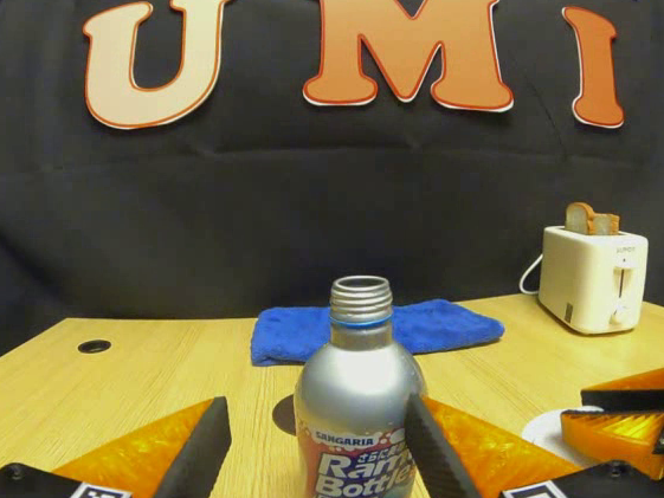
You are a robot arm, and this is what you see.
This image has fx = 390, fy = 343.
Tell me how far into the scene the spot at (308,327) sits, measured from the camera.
0.507 m.
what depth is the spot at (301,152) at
0.550 m.
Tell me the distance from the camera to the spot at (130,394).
0.347 m.
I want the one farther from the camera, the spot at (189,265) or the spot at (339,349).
The spot at (189,265).
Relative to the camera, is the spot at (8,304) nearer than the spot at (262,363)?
No.
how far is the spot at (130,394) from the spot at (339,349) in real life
0.327 m.
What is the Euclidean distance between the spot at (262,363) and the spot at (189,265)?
0.234 m.
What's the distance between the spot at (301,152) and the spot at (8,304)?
0.636 m.
